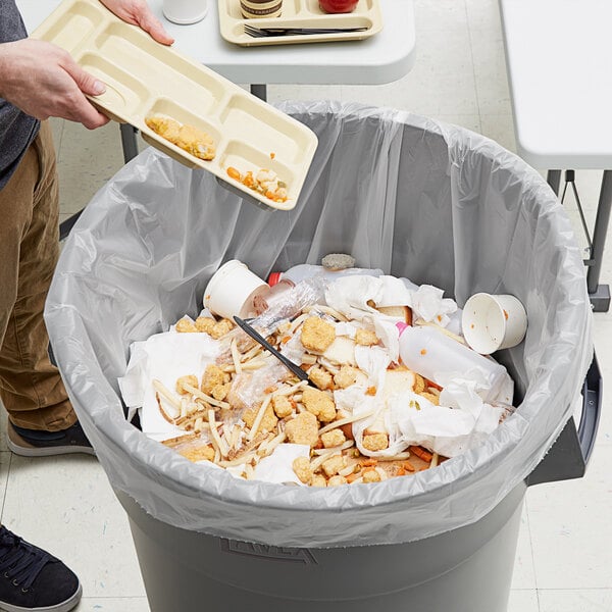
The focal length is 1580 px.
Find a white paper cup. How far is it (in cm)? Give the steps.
Pixel: (233, 291)
Edges: (209, 309), (255, 274)
Span in the image = sqrt((255 - 209)**2 + (309 - 274)**2) = 58 px
True span ~ 7.7 cm
Depth = focal length * true span / span in the image = 1580 * 7.7 / 58 = 209.8 cm
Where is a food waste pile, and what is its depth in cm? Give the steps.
Pixel: (343, 396)
Edges: (122, 393), (508, 377)
Span in the image = sqrt((508 - 122)**2 + (393 - 377)**2) = 386 px
True span ~ 49.3 cm
Depth = focal length * true span / span in the image = 1580 * 49.3 / 386 = 201.8 cm
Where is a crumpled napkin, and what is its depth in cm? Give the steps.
Pixel: (166, 370)
Edges: (130, 418), (189, 334)
Span in the image = sqrt((189 - 130)**2 + (418 - 334)**2) = 103 px
True span ~ 13.4 cm
Depth = focal length * true span / span in the image = 1580 * 13.4 / 103 = 205.6 cm
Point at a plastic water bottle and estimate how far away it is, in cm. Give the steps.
Pixel: (448, 360)
Edges: (400, 340), (503, 381)
Span in the image = sqrt((503 - 400)**2 + (381 - 340)**2) = 111 px
True span ~ 14.3 cm
Depth = focal length * true span / span in the image = 1580 * 14.3 / 111 = 203.5 cm
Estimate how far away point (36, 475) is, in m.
2.587
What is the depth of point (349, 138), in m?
2.107
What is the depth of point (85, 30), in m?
2.038
